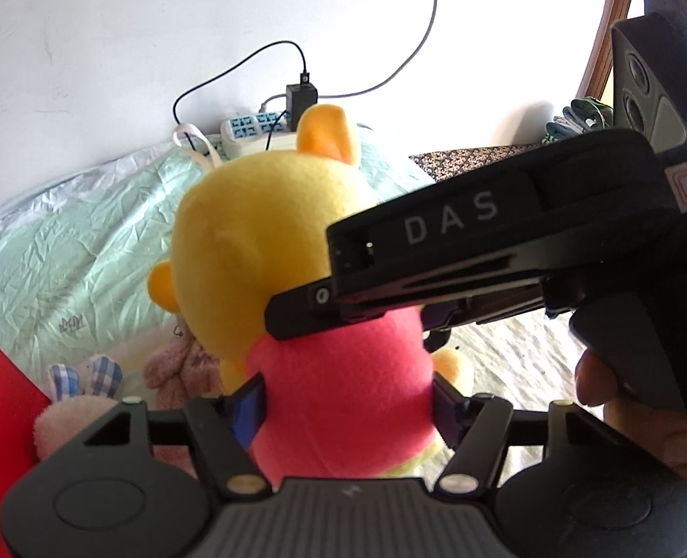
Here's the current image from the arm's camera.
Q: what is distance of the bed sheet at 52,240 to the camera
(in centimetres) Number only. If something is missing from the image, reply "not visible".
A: 34.5
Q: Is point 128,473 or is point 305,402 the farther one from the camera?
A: point 305,402
